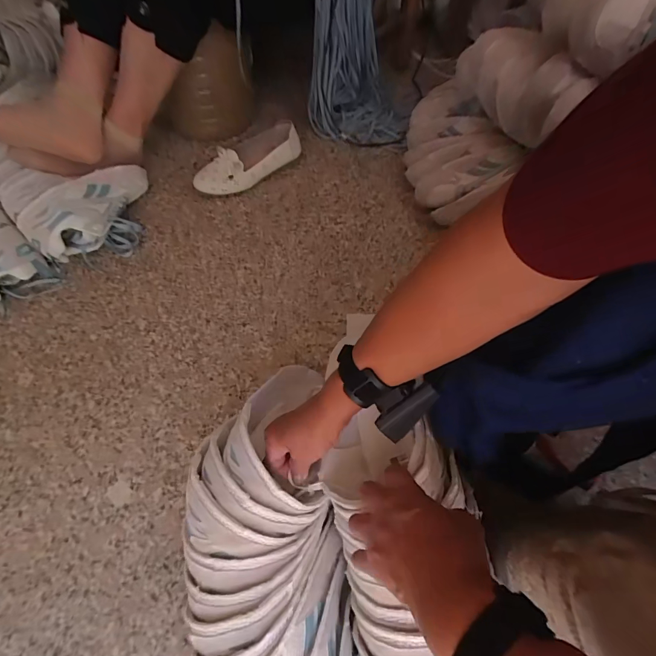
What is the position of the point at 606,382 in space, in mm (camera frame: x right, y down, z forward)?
(181, 36, 249)

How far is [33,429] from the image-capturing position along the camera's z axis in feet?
1.867

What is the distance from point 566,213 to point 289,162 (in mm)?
689

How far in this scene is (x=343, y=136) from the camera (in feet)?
2.749

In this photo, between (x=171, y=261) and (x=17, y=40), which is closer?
(x=171, y=261)

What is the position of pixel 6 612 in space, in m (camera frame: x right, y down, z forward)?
(-0.389, 0.346, 0.465)

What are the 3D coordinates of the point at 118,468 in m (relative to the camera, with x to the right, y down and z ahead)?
(-0.300, 0.201, 0.548)

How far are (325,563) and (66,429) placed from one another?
0.428 meters

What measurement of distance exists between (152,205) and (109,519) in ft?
1.877

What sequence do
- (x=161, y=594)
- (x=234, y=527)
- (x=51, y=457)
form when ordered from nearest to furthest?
(x=234, y=527)
(x=161, y=594)
(x=51, y=457)

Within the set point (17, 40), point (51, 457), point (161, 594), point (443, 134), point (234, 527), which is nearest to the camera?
point (234, 527)

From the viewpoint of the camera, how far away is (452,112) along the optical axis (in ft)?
2.415

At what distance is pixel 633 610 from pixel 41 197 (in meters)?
0.848

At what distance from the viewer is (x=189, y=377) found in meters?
0.616

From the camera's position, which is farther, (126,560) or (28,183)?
(28,183)

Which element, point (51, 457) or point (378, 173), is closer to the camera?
point (51, 457)

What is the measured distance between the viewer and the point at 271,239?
29.62 inches

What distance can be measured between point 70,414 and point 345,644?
19.31 inches

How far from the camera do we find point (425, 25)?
89.6 cm

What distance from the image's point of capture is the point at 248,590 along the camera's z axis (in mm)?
372

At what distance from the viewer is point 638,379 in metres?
0.237

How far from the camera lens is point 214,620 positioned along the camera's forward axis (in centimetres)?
36.7

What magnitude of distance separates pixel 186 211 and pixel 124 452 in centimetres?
47.3
